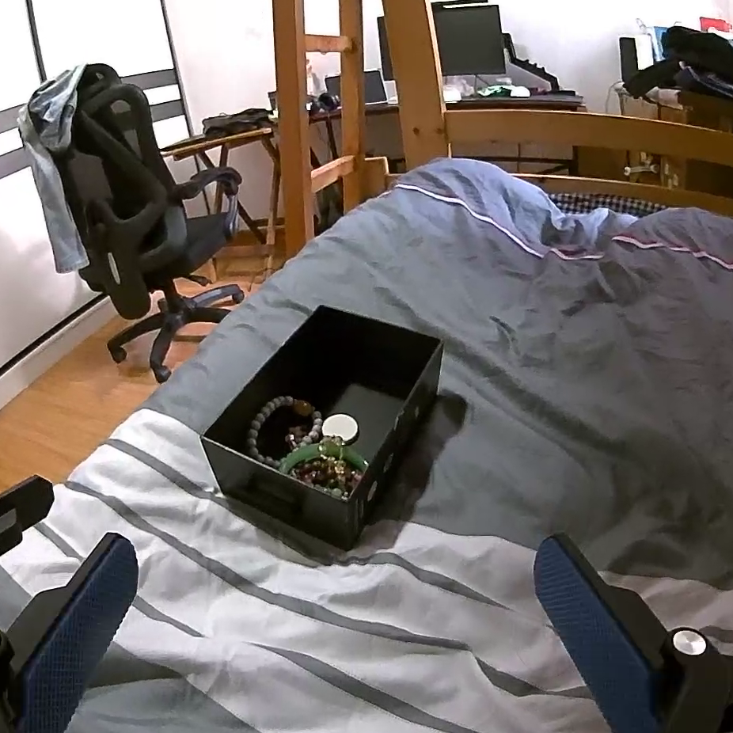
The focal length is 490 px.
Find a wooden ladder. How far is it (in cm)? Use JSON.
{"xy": [300, 181], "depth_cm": 78.7}
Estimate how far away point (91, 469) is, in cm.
36.8
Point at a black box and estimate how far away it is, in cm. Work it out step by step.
Pixel: (370, 370)
Edges: (260, 523), (371, 319)
Apparent size = sqrt((371 - 260)**2 + (523 - 319)**2) = 232 px
Real size ~ 19.4 cm
Distance from the camera = focal length * real size / apparent size = 490 * 19.4 / 232 = 41.0 cm
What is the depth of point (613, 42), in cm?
135.1
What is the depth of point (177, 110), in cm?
232.0
